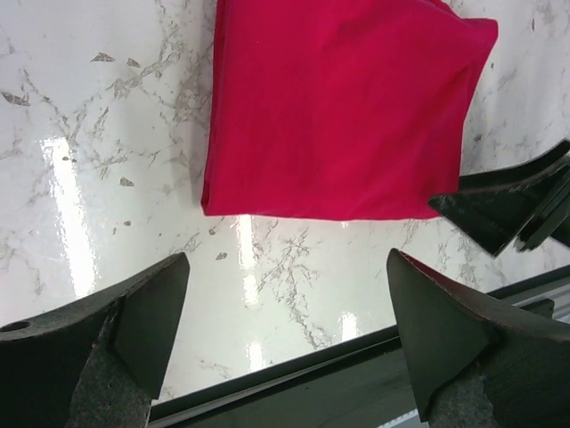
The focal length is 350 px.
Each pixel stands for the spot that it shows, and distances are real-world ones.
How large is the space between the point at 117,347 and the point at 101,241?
0.722 ft

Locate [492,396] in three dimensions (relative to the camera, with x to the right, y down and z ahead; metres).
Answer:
(0.042, 0.038, 0.072)

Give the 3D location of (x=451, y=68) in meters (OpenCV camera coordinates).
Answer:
(0.163, -0.148, 0.348)

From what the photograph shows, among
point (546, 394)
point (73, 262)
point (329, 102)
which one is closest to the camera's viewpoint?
point (546, 394)

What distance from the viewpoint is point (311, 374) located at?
40.8 cm

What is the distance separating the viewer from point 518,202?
0.298 m

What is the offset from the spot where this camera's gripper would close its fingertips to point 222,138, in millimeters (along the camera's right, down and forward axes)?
(-53, -81, 132)

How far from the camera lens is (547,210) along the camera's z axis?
281mm

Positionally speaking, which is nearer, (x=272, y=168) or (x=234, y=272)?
(x=272, y=168)

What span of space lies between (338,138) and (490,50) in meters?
0.200

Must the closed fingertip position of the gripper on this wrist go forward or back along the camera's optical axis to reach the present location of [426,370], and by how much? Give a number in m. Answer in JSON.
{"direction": "back", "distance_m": 0.043}

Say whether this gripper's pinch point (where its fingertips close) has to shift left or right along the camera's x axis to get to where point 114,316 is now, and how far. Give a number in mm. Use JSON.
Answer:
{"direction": "left", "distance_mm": 42}

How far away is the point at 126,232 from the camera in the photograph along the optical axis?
0.285 m

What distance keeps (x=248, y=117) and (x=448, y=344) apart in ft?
0.783

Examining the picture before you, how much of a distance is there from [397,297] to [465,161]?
0.356 m

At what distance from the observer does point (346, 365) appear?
427 millimetres

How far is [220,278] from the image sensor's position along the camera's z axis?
329mm

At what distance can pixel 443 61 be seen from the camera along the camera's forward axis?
34.2cm

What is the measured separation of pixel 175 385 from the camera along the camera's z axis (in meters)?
0.337

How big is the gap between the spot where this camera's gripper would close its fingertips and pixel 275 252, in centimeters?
19.9

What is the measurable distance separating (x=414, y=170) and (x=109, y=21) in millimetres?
297

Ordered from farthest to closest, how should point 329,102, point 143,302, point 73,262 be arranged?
point 329,102
point 73,262
point 143,302

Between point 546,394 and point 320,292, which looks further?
point 320,292

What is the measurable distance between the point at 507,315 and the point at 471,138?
40.1 centimetres

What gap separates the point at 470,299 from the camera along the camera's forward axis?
91mm

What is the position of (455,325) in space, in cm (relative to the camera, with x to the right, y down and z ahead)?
(4.2, 2.8, 8.7)

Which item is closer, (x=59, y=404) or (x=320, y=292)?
(x=59, y=404)
